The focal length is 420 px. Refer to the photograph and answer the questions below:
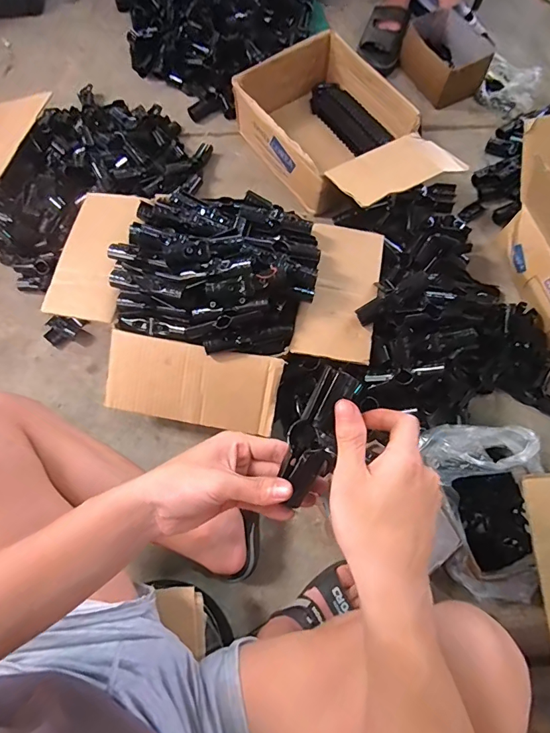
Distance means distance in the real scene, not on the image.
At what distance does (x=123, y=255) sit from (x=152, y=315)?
11.0 cm

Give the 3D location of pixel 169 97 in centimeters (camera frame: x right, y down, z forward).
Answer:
(-26.8, -68.4, 107.7)

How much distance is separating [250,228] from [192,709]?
66.8 cm

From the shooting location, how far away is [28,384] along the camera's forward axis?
844 mm

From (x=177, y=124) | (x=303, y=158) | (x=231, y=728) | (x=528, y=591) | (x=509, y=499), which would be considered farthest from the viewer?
(x=177, y=124)

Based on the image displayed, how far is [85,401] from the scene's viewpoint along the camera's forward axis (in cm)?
83.0

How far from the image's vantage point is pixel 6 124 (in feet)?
3.149

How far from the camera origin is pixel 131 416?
2.681 feet

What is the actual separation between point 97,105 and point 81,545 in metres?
1.068

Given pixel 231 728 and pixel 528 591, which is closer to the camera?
pixel 231 728

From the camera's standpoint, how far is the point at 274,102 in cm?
103.5

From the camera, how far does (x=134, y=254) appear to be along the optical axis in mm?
716

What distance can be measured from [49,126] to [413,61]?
2.897ft

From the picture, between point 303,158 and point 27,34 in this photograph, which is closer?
point 303,158

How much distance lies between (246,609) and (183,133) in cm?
105.1

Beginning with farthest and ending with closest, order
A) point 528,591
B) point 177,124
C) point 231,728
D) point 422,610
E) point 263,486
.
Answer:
point 177,124 > point 528,591 > point 231,728 > point 263,486 > point 422,610

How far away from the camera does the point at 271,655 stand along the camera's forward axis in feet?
1.489

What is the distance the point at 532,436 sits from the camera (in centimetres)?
67.2

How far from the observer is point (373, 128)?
100.0 cm

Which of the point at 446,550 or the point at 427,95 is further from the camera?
the point at 427,95

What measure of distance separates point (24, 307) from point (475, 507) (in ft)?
3.185

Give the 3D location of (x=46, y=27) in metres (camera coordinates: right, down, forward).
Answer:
(-0.628, -0.929, 1.160)

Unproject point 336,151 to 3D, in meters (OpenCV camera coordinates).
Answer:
(0.124, -0.431, 0.847)
